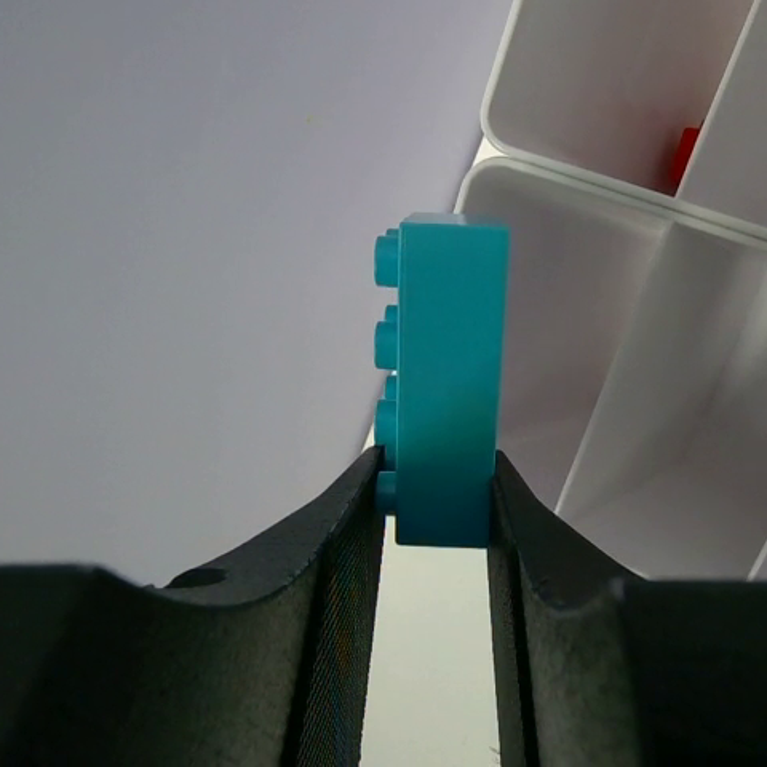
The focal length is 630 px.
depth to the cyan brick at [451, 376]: 11 centimeters.
